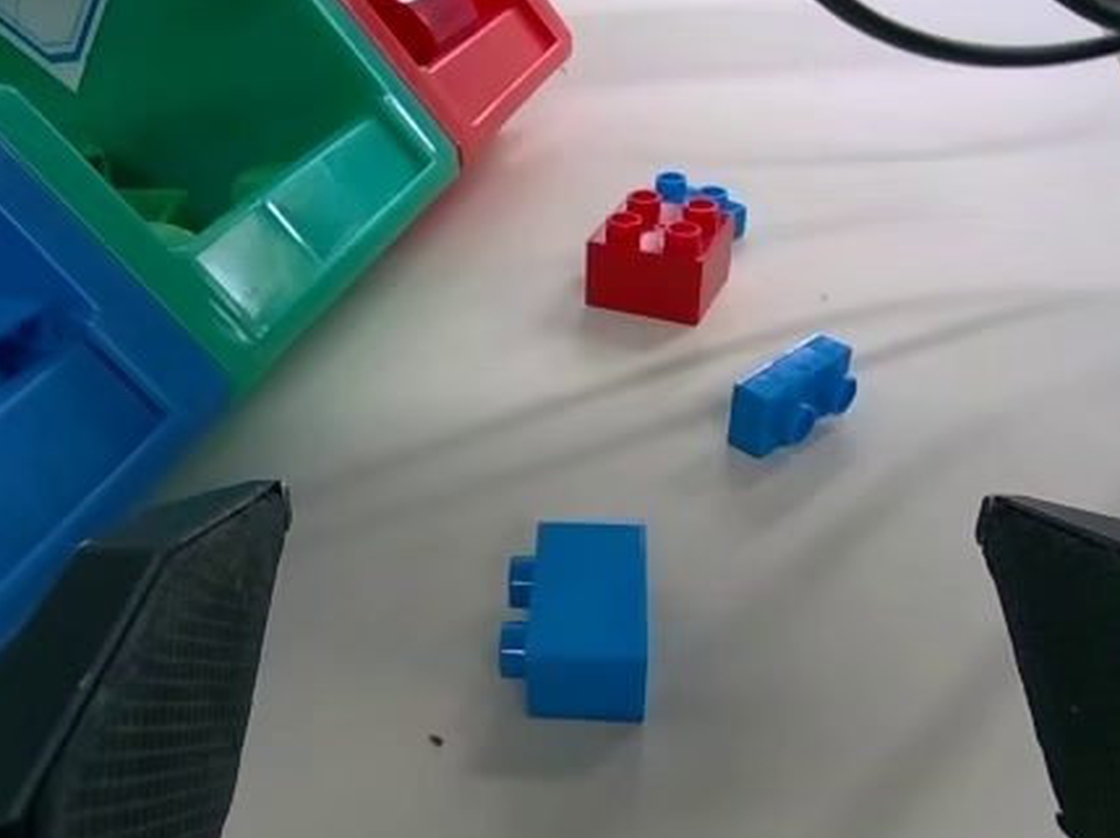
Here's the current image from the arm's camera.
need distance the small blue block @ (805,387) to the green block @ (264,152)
~164 mm.
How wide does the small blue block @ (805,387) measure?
~17 mm.
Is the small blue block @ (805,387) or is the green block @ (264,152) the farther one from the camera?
The green block.
